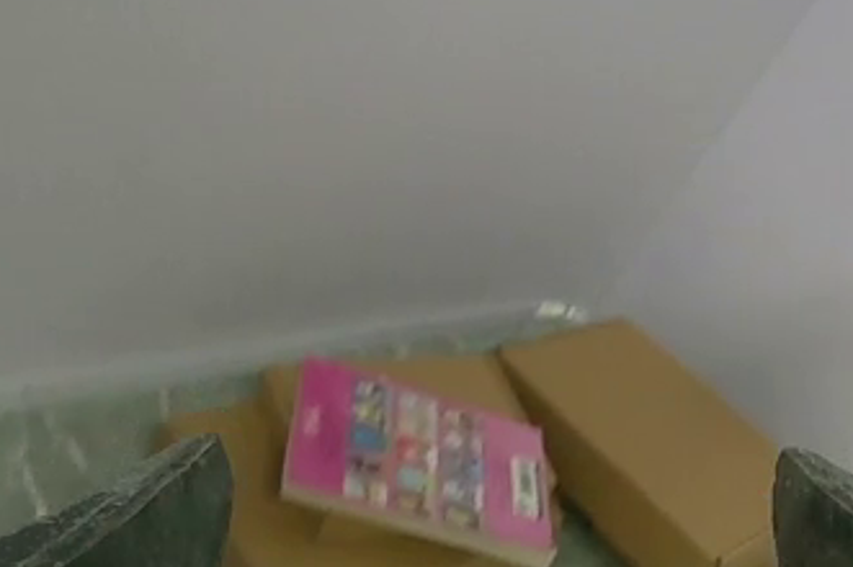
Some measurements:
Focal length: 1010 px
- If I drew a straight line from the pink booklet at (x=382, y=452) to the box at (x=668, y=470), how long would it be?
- 24.6 centimetres
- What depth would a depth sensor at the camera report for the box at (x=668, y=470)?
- 82.2 centimetres
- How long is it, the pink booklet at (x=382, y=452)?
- 19.5 centimetres
